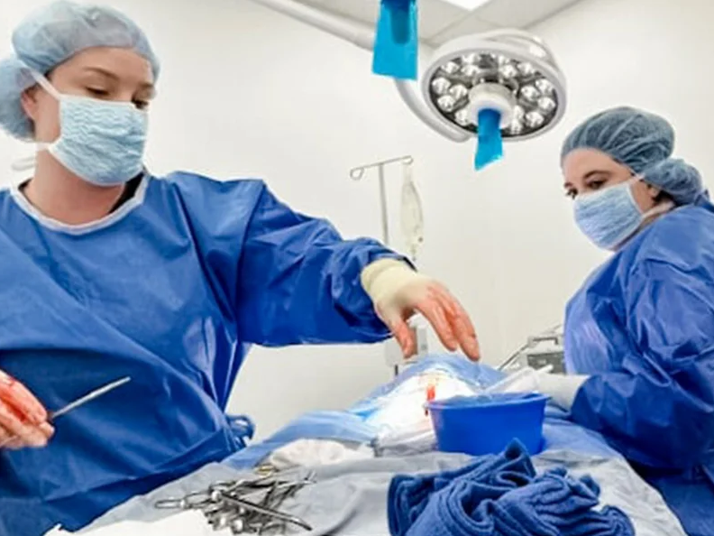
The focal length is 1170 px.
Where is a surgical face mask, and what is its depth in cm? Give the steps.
Location: (98, 137)
Endpoints: (35, 78), (141, 170)
Size in the image = √((141 - 35)² + (170 - 78)²) = 140 px
True size ≈ 22.7 cm
Distance from the camera = focal length · true size / size in the image = 1170 · 22.7 / 140 = 189.7 cm
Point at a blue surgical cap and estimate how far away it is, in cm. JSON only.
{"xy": [48, 54], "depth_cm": 192.7}
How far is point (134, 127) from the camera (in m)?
1.916
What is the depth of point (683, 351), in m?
2.093
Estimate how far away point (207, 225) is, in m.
1.989
